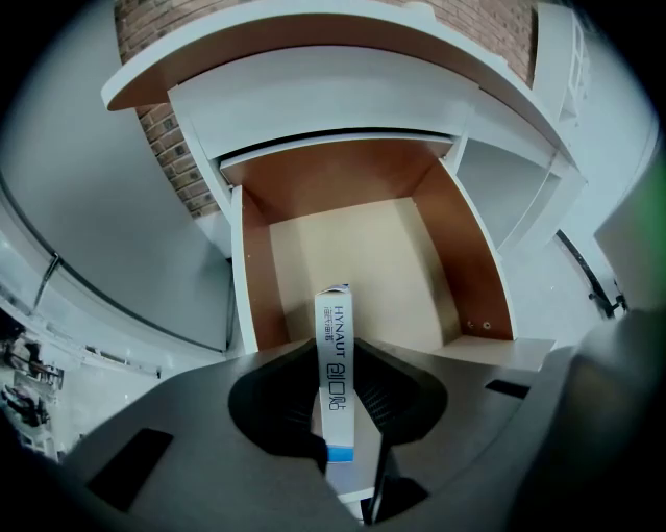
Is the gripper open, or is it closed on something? Closed on something
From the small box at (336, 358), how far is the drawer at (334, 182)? 19.5cm
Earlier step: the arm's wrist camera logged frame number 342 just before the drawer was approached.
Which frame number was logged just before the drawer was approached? The logged frame number was 342.
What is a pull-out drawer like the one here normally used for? Storing things
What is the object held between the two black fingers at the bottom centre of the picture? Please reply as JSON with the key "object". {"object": "small white box with a blue end"}
